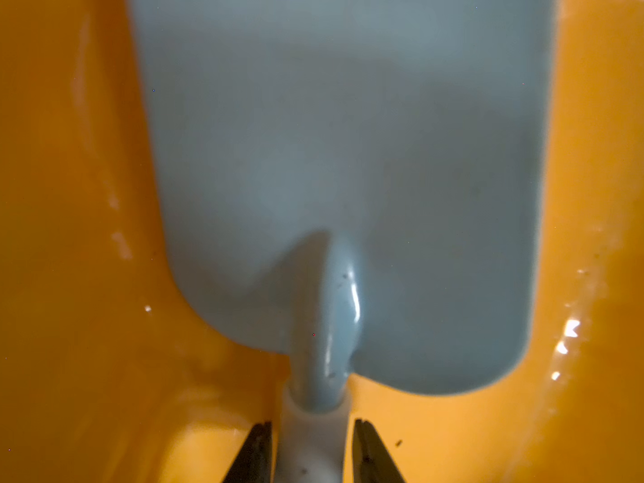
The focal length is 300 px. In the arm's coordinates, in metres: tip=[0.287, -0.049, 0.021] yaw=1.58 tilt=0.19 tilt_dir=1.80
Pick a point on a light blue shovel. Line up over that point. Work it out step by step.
Light blue shovel: pixel (346, 163)
Where the gripper would land: (313, 434)
Error right in the picture ≈ 0.007 m
Error up in the picture ≈ 0.077 m
Picture right, in the arm's axes = (cos(yaw), sin(yaw)) = (cos(1.58), sin(1.58)) = (-0.009, 1.000)
Picture up, in the arm's axes = (-sin(yaw), cos(yaw)) = (-1.000, -0.009)
Move = error right * picture right + error up * picture up = 0.007 * (-0.009, 1.000) + 0.077 * (-1.000, -0.009) = (-0.077, 0.006) m
New position = tip + move = (0.287, -0.049) + (-0.077, 0.006) = (0.210, -0.043) m
Distance to move = sqrt((-0.077)^2 + 0.006^2) = 0.077 m
Lined up before the move (within 0.02 m)? 0.077 >= 0.02, so no
